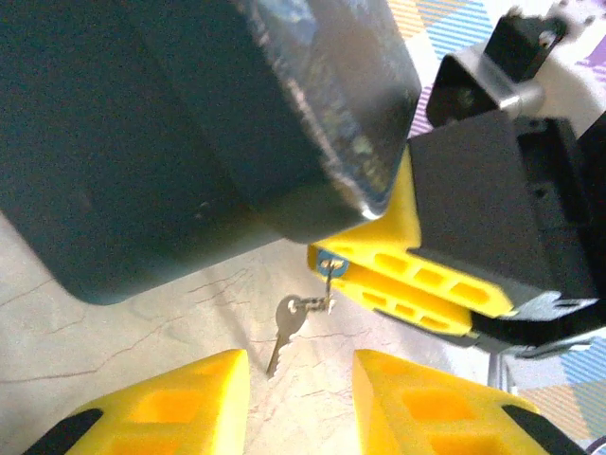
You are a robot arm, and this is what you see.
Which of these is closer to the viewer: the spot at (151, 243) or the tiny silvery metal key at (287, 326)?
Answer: spot at (151, 243)
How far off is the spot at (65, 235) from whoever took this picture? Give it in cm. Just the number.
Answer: 8.0
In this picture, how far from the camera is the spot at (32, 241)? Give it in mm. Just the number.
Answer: 83
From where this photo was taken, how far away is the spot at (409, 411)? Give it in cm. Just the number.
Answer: 6.6
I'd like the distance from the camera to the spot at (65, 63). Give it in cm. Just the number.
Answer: 6.5
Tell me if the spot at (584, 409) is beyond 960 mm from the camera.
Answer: no
